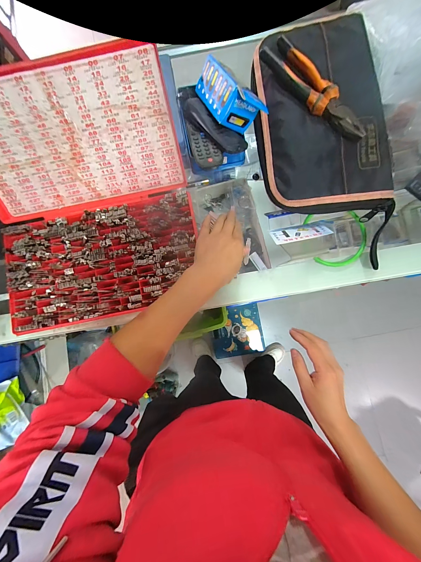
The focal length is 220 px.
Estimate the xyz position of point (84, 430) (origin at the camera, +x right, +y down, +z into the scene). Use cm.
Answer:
(-10.5, 12.4, 18.4)

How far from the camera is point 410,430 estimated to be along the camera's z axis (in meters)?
1.135

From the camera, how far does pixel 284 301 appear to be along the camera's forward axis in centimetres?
127.3

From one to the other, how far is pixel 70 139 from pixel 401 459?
5.767ft

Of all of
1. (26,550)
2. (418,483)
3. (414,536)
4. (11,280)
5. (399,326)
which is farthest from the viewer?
(399,326)

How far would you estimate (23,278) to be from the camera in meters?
0.364

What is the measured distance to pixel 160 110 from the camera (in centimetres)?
33.1

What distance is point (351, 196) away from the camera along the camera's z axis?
1.124ft

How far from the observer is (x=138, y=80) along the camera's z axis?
310mm

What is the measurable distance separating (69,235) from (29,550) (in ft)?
1.183

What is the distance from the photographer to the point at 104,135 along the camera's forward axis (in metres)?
0.343

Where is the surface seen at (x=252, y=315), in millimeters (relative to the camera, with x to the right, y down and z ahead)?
(230, 191, 1217)

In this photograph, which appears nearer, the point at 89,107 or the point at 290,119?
the point at 89,107

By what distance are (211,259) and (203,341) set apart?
0.977 meters

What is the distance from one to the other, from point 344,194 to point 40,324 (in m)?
0.519

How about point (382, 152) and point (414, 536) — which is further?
point (382, 152)

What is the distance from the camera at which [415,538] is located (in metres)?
0.238

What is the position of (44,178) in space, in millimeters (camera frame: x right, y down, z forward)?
(-274, -169, 367)

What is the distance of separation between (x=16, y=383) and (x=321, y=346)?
0.820 metres

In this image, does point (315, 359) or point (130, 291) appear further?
point (130, 291)

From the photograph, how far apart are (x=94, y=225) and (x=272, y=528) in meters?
0.417

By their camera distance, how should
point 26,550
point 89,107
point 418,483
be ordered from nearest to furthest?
point 26,550, point 89,107, point 418,483

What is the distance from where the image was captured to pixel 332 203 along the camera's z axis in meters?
0.347
